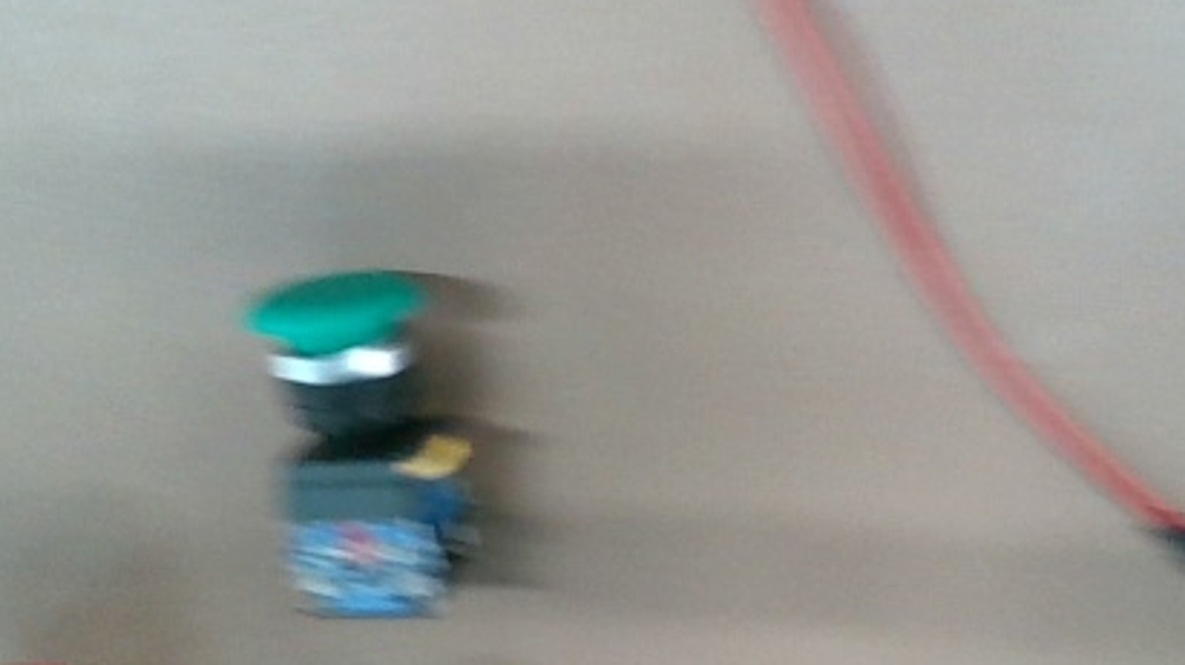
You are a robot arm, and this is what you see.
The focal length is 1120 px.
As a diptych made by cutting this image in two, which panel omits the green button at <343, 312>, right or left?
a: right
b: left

a: right

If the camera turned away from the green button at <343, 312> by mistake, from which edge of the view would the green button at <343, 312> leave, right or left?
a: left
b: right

a: left

